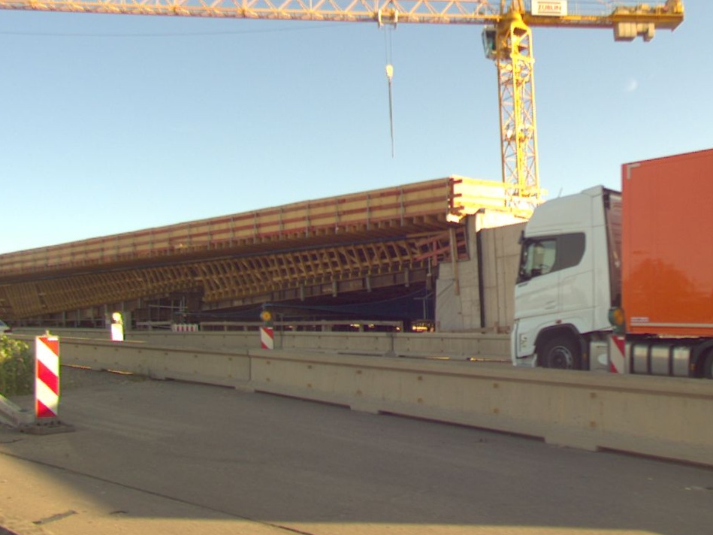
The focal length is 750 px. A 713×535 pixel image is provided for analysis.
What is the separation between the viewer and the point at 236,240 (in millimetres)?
35620

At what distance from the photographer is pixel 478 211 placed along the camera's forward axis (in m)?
27.1

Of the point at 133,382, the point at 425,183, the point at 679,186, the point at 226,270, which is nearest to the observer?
the point at 679,186

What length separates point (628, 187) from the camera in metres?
13.5

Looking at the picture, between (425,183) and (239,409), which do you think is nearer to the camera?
(239,409)

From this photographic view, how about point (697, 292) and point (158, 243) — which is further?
point (158, 243)

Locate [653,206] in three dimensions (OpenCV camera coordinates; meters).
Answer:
(5.30, -1.08, 12.90)

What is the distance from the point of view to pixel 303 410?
1170cm

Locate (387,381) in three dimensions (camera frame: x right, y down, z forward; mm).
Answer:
(458, 1593, 10801)

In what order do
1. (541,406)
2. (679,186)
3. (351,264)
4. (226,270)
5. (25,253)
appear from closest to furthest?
(541,406)
(679,186)
(351,264)
(226,270)
(25,253)

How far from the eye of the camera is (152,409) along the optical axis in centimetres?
1235

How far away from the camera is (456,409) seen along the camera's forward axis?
954 cm

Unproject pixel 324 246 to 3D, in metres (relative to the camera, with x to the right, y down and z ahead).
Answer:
(-1.31, -0.91, 33.41)

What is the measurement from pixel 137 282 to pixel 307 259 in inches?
555

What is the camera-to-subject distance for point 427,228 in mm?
27956

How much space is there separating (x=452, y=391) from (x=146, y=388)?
8.60 meters

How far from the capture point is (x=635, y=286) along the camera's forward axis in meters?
13.1

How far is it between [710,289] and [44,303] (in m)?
54.8

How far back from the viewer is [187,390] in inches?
605

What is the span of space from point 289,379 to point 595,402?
265 inches

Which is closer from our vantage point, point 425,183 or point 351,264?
point 425,183

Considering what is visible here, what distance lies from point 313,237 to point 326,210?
1345 millimetres

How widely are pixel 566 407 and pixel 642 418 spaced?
100 cm
